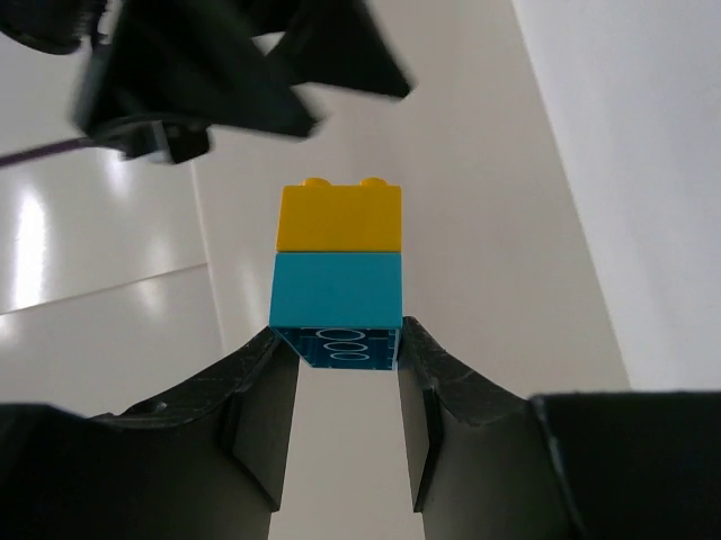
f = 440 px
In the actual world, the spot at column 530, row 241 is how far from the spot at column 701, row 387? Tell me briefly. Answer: Looks like 27.4 centimetres.
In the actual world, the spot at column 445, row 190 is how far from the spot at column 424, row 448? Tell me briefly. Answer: Looks like 58.8 centimetres.
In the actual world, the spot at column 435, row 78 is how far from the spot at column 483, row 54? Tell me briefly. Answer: Looks like 7.9 centimetres.
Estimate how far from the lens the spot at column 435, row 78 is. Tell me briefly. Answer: Somewhere near 65.7 centimetres.
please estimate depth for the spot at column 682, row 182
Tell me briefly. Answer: Depth: 35.3 centimetres.
